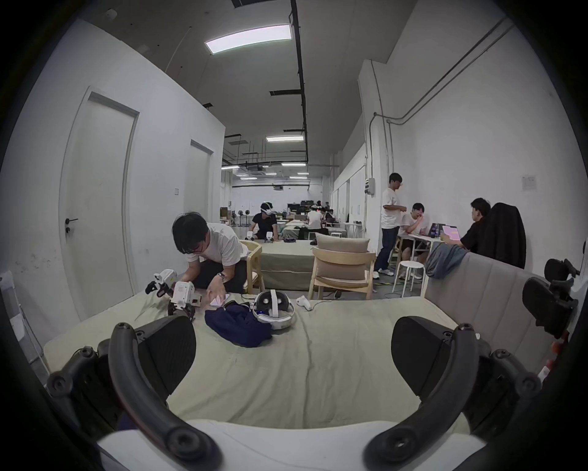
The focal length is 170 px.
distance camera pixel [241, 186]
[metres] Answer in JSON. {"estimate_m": 8.097}
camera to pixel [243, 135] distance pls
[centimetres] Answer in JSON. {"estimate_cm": 798.6}
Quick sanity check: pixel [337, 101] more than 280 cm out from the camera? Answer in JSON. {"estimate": true}
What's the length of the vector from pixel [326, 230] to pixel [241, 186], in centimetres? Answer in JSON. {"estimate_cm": 514.2}
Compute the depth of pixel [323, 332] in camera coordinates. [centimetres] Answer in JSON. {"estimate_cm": 70.1}
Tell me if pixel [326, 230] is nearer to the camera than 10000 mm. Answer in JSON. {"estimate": true}
